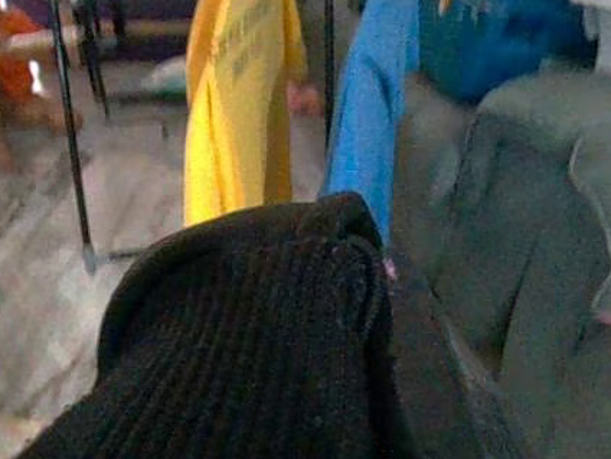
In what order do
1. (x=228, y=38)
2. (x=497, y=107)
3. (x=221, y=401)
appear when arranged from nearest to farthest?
1. (x=221, y=401)
2. (x=228, y=38)
3. (x=497, y=107)

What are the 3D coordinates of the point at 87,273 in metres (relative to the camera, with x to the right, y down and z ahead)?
(-0.497, 0.101, 1.297)

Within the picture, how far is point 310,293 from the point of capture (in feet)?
0.220

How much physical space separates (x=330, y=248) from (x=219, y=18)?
1.951 ft

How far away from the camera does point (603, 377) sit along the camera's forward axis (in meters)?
0.686

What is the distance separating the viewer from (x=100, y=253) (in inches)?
52.20

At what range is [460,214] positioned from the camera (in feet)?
3.441

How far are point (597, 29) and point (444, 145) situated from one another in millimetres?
293

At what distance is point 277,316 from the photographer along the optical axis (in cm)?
6.4

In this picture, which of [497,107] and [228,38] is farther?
[497,107]

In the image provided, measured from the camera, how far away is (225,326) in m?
0.064

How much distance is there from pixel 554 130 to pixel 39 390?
971 millimetres

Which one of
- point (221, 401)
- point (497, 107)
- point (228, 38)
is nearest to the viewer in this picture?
point (221, 401)

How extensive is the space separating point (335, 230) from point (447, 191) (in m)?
1.013

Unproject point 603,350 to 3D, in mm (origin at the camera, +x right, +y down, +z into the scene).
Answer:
(345, 140, 684)

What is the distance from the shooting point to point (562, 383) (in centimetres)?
78.2

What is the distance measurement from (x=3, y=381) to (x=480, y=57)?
103.8 cm

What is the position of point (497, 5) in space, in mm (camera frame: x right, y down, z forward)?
(306, -356, 949)

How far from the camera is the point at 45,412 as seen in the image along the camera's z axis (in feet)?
3.325

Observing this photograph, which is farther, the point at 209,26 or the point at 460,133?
the point at 460,133

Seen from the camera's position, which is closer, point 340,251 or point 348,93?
point 340,251

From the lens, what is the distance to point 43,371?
108.2 cm
